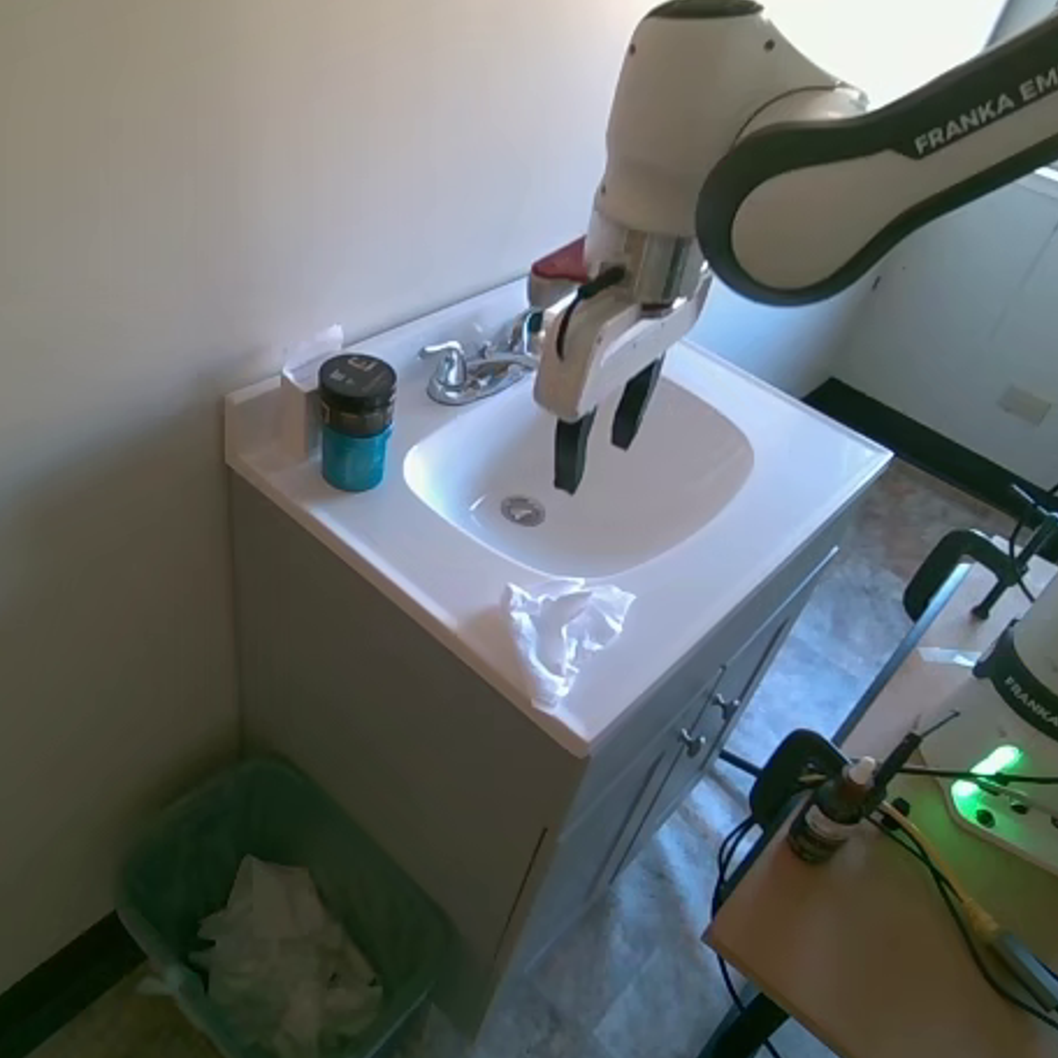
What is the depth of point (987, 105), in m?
0.442
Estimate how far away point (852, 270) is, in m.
0.495
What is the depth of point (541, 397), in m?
0.642
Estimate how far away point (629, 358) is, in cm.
67.4
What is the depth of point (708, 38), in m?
0.528
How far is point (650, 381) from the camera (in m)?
0.755
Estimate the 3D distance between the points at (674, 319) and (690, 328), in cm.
4.5
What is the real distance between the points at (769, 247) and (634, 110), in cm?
13.9
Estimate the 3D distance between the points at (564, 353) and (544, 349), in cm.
1.7
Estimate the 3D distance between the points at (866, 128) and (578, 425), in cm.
28.0
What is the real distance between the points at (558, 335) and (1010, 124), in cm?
26.6
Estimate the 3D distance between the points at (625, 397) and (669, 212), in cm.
20.4
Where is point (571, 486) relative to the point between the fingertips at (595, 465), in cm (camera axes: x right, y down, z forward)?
-2.4, 1.9, -3.9
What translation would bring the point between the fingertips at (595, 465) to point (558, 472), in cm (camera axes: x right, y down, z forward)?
-3.6, 0.8, -3.9
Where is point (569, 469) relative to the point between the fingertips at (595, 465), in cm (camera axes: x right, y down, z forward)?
-2.8, 0.7, -5.0
